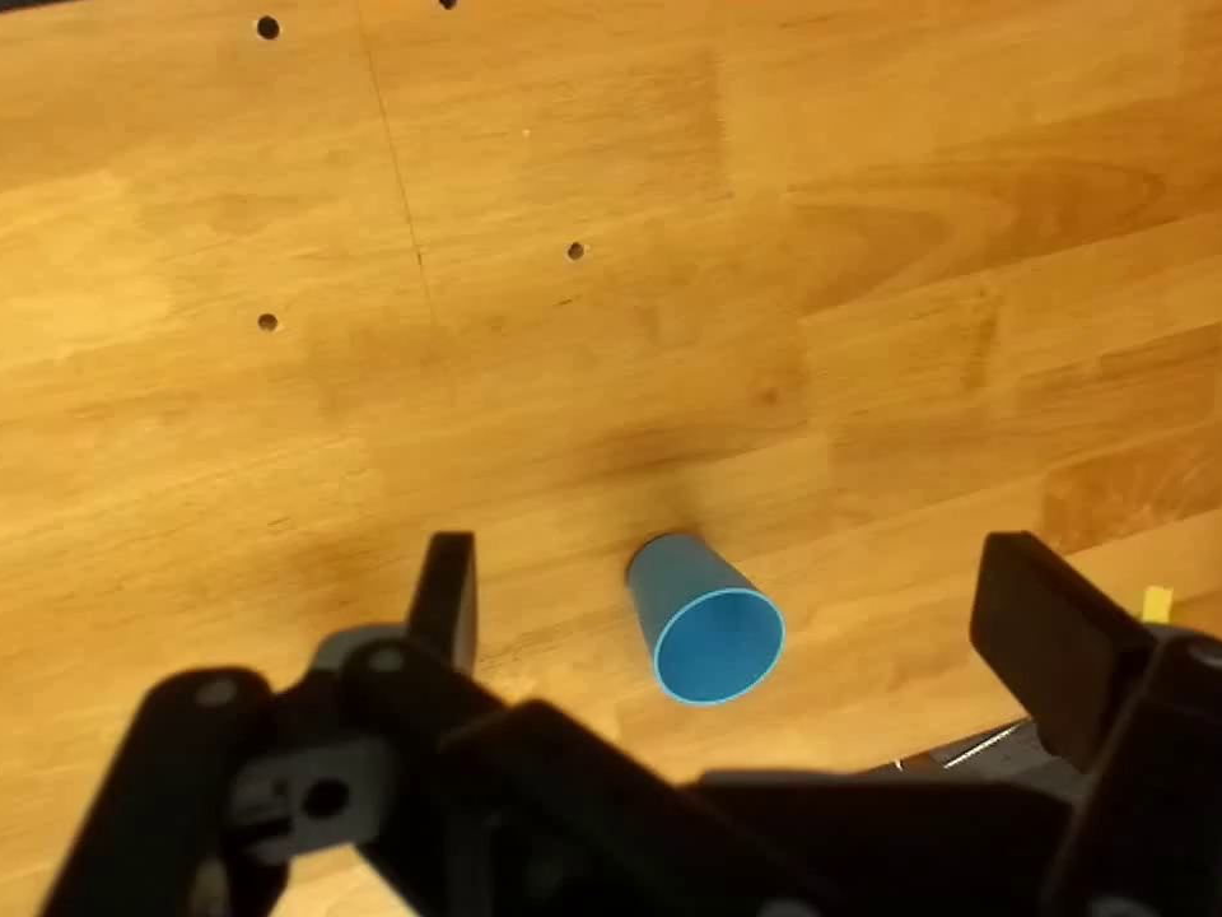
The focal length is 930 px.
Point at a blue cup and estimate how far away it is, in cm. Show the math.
Position in the image: (712, 625)
Opposite edges: (631, 560), (756, 684)
Size in the image = √((756 − 631)² + (684 − 560)²) = 176 px
True size ≈ 10.1 cm
Distance = focal length × true size ÷ size in the image = 930 × 10.1 ÷ 176 = 53.4 cm
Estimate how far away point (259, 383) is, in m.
0.47
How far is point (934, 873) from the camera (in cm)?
8.3
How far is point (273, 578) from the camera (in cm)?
52.1
